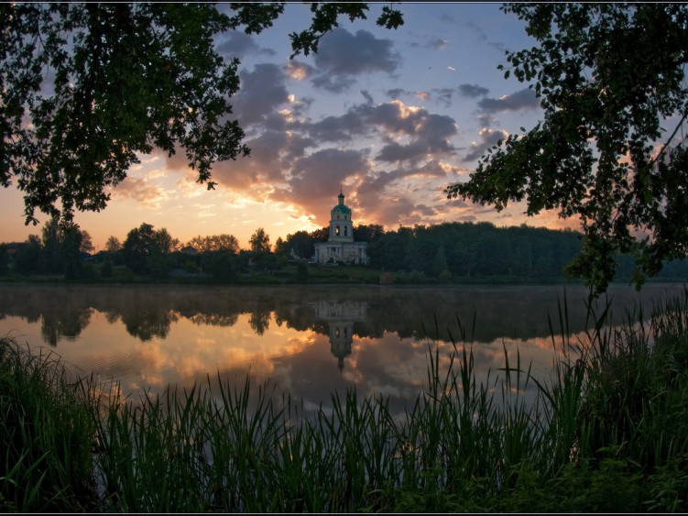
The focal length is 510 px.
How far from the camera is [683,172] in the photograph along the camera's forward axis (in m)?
5.32

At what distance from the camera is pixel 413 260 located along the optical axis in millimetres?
70977

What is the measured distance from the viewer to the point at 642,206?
19.4 ft

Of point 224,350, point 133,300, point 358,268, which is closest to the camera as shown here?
point 224,350

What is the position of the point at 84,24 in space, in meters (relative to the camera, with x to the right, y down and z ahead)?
(-3.48, -3.14, 6.97)

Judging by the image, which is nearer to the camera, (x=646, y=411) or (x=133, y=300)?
(x=646, y=411)

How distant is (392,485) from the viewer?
4290mm

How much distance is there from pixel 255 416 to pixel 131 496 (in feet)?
3.69

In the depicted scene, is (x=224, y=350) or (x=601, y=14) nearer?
(x=601, y=14)

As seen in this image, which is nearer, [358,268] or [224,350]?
[224,350]

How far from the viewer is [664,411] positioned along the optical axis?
188 inches

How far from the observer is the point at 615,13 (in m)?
6.45

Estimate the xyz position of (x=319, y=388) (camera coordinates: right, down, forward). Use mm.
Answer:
(-481, 2555, 10051)

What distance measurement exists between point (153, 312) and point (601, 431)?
2469 centimetres

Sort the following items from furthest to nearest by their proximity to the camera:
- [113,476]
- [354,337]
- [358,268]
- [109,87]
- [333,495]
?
[358,268] > [354,337] > [109,87] > [113,476] > [333,495]

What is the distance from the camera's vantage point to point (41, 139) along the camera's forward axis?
7.49 metres

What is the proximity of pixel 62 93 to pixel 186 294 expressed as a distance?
33001 mm

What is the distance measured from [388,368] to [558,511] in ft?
29.6

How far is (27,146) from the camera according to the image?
7452 mm

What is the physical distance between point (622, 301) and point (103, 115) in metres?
38.2

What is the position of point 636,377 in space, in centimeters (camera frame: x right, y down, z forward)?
(330, 134, 566)

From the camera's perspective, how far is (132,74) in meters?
5.62

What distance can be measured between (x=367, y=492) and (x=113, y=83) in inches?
211
